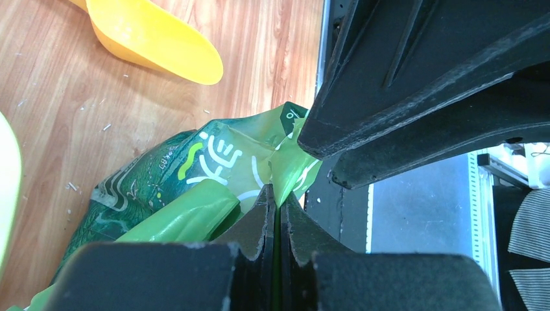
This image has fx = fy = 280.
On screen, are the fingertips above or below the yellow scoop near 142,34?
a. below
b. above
a
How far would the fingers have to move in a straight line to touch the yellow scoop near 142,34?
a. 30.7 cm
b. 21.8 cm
b
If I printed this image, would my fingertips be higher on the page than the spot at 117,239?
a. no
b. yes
b
